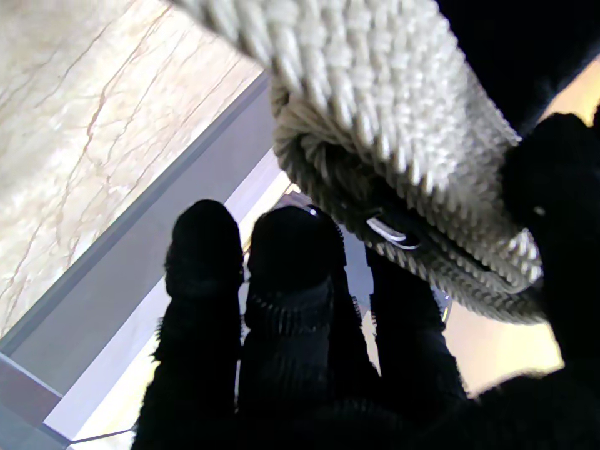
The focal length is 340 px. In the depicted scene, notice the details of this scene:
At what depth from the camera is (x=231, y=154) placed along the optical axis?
0.467 m

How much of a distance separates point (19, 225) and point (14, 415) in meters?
0.186

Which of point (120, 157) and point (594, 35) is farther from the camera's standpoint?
point (120, 157)

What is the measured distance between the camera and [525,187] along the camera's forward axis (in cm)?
7.0

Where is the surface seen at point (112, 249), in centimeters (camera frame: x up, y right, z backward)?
(-2.7, -20.8, -40.3)

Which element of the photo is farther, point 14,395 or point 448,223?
point 14,395

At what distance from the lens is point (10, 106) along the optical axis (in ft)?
0.700

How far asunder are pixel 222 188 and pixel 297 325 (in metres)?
0.387

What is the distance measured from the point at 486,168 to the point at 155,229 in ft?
1.305

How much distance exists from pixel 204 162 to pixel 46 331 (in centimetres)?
24.7

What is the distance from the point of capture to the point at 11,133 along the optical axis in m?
0.225

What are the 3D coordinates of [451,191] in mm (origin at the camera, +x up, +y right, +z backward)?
(8, 37, -80)

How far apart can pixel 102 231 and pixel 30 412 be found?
18.0 cm

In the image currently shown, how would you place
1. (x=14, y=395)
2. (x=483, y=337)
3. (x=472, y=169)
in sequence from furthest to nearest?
1. (x=483, y=337)
2. (x=14, y=395)
3. (x=472, y=169)

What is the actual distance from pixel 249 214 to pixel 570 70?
0.363 m

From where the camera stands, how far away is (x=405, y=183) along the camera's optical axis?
81 mm

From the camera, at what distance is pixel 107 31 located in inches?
9.42

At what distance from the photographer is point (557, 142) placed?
0.226ft

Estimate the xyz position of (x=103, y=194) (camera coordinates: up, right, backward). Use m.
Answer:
(0.030, -0.194, -0.359)

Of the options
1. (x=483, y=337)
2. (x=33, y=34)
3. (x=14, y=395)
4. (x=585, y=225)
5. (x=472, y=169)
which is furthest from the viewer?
(x=483, y=337)

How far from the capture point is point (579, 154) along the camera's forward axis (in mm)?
65

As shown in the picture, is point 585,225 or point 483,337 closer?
point 585,225

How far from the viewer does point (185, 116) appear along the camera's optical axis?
407 mm
